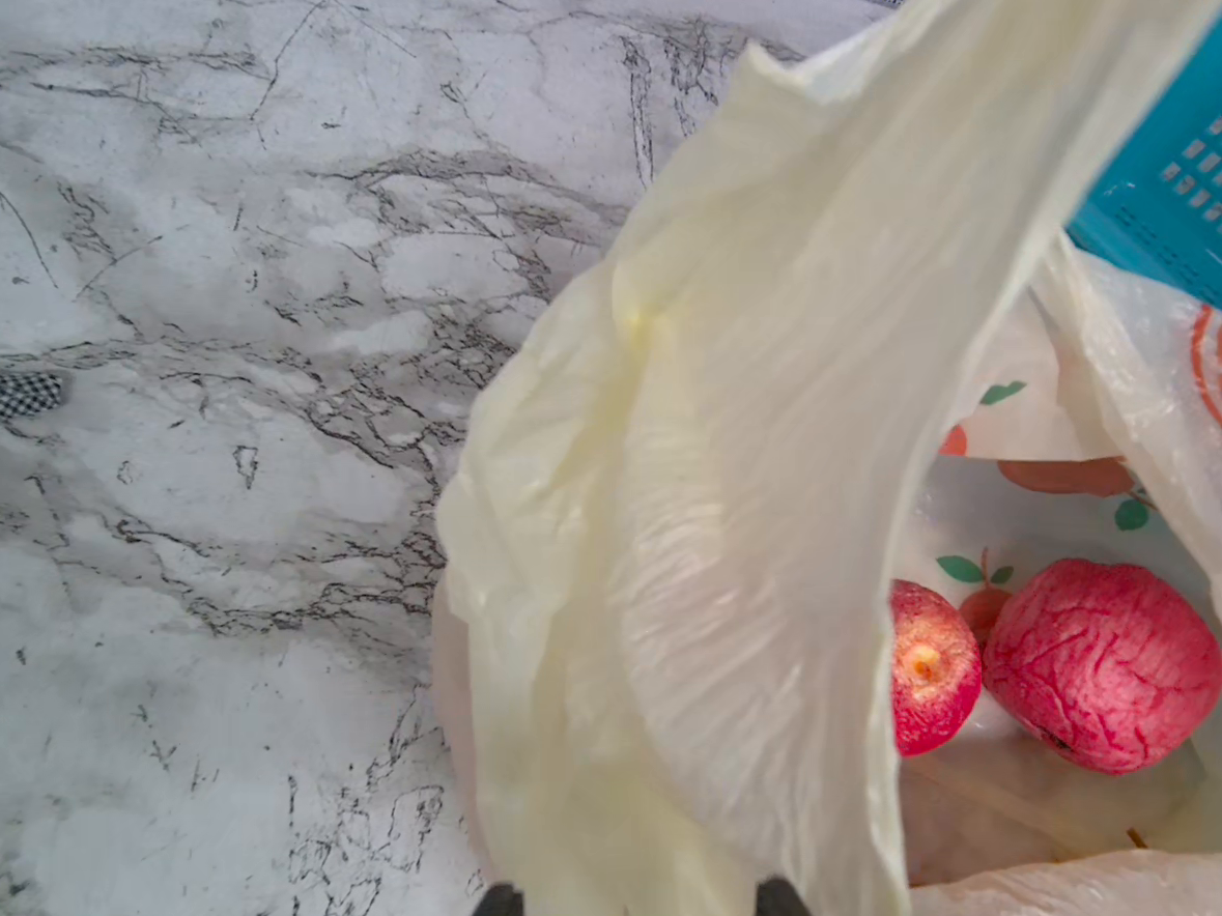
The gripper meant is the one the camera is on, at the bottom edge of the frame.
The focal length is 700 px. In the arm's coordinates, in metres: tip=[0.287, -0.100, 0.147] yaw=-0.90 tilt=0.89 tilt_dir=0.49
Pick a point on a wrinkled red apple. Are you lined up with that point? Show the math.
Wrinkled red apple: at (934, 669)
Where the gripper would land if lowered vertically: (532, 870)
Offset right in the picture ≈ 0.112 m
Offset up in the picture ≈ 0.053 m
Picture right, in the arm's axes = (cos(yaw), sin(yaw)) = (cos(-0.90), sin(-0.90)) = (0.622, -0.783)
Picture up, in the arm's axes = (-sin(yaw), cos(yaw)) = (0.783, 0.622)
Move = offset right · picture right + offset up · picture up = 0.112 · (0.622, -0.783) + 0.053 · (0.783, 0.622) = (0.111, -0.055) m
Goal = tip + move = (0.287, -0.100) + (0.111, -0.055) = (0.398, -0.155) m
Distance to move = √(0.111² + (-0.055)²) = 0.124 m
Lined up (within 0.02 m)? 0.124 ≥ 0.02, so no
